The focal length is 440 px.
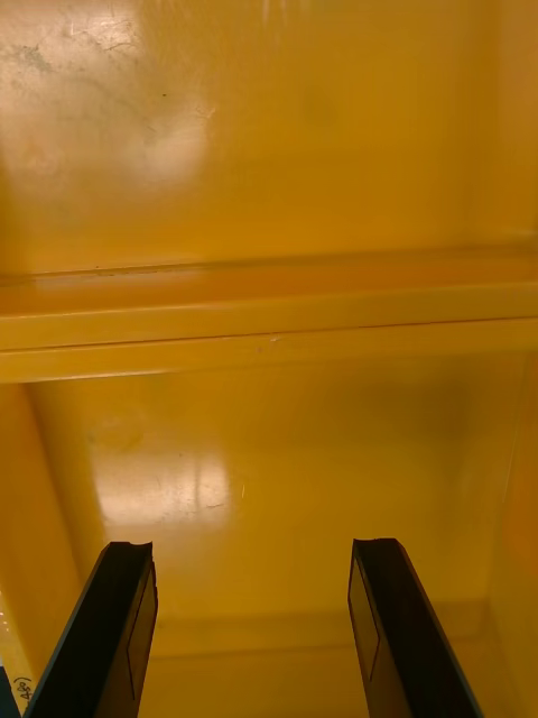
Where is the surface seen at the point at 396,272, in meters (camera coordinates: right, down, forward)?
(0.066, -0.036, 0.210)

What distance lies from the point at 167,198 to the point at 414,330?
0.455 ft

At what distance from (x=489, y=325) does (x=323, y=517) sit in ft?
0.583

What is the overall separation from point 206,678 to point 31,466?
0.710 feet

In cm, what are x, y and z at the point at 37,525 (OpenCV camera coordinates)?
(-13.6, 10.9, 26.9)

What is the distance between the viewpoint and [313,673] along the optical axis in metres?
0.332

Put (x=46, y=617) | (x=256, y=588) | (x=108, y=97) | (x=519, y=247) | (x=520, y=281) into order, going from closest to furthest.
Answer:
(x=520, y=281) → (x=108, y=97) → (x=519, y=247) → (x=46, y=617) → (x=256, y=588)

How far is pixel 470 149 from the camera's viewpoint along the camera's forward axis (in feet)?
0.722

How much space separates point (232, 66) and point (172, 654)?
405mm

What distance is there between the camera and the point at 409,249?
237 millimetres

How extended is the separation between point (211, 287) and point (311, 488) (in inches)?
6.26

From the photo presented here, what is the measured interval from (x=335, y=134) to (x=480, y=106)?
72 mm

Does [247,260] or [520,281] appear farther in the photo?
[247,260]

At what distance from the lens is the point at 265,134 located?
0.711 feet

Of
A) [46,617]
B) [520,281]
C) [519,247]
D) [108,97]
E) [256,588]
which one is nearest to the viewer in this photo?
[520,281]

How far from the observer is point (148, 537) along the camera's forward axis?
0.997ft

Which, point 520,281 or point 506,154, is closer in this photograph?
point 520,281

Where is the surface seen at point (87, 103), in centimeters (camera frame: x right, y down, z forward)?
(-8.2, -11.8, 21.1)

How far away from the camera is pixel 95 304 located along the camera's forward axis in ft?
0.616

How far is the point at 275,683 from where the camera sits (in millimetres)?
328

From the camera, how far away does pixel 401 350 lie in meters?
0.188

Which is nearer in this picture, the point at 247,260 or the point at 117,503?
the point at 247,260

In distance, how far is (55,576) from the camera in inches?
11.17
